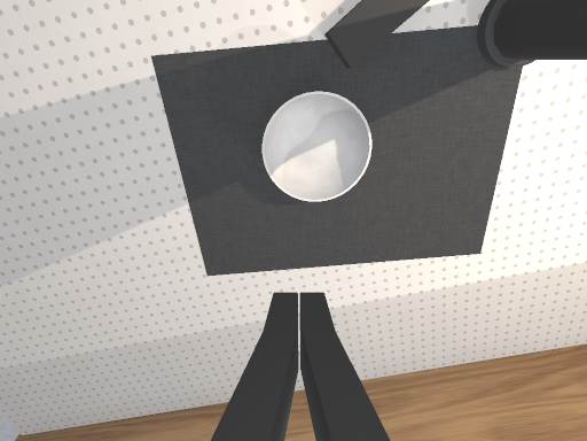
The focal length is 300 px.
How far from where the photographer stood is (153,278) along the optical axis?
20.13 inches

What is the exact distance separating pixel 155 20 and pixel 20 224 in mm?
368

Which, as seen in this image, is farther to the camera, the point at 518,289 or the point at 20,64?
the point at 518,289

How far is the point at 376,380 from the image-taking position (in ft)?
2.075

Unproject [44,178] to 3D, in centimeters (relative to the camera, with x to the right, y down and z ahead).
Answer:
(-35.5, -6.0, 43.1)

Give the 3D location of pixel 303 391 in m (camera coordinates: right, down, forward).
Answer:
(0.021, 0.364, 0.647)

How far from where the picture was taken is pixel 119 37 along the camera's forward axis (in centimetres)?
35.7

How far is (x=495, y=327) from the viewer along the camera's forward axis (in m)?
0.580

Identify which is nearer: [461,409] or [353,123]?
[353,123]

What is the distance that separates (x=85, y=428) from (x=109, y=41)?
790 mm

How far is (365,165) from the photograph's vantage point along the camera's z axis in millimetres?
388

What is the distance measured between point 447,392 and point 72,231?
0.720m

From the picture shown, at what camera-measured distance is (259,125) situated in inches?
15.95

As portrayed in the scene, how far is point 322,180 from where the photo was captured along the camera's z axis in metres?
0.426

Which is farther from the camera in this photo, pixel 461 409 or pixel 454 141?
pixel 461 409

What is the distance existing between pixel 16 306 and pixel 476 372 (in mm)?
867

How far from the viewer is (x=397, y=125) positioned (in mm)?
409
